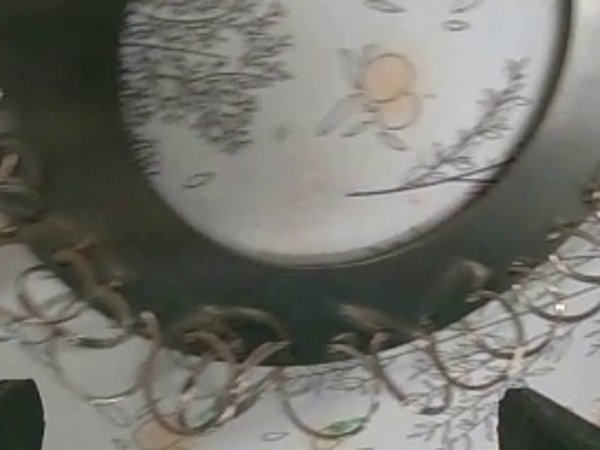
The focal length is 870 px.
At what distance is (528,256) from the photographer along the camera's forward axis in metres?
0.203

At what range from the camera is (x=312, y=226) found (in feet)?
0.596

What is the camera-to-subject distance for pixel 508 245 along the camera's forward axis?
0.654 ft

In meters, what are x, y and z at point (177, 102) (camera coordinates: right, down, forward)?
(-0.022, -0.022, 0.159)

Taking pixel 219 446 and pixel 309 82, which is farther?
pixel 219 446

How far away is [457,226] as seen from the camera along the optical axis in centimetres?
19.3

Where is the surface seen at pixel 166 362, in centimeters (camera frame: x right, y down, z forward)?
(-2.9, 3.0, 18.8)

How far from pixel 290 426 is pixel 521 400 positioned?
8.3cm

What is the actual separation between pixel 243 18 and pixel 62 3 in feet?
0.102

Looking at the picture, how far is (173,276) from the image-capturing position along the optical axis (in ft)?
0.581

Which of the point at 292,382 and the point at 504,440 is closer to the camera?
the point at 504,440

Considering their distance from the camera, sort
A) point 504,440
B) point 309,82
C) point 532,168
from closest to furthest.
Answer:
point 504,440 → point 309,82 → point 532,168

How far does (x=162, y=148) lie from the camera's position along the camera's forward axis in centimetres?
16.3

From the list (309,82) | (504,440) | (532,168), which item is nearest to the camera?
(504,440)

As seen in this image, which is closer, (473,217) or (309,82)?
(309,82)

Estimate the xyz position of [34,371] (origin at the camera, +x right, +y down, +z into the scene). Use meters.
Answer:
(-0.056, 0.031, 0.179)

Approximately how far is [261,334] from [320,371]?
20 mm

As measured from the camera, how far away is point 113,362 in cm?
18.4

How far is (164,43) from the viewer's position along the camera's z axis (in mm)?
153

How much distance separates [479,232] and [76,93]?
0.093 meters

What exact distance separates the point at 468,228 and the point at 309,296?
38 mm

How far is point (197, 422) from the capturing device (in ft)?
0.655

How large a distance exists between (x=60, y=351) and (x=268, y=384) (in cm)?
4.9
